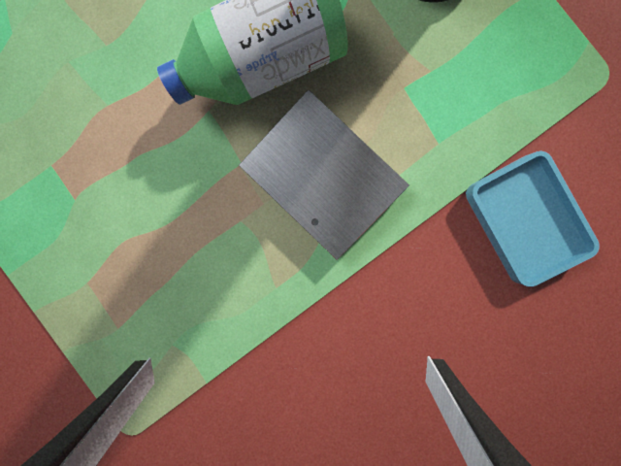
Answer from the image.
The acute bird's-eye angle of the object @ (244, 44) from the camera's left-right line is 23 degrees.
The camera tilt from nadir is 4 degrees.
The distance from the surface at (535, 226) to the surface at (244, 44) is 270 mm.
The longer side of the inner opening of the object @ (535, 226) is 89 mm.
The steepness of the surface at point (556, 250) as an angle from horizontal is 0 degrees.
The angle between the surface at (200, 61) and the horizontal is 41 degrees.
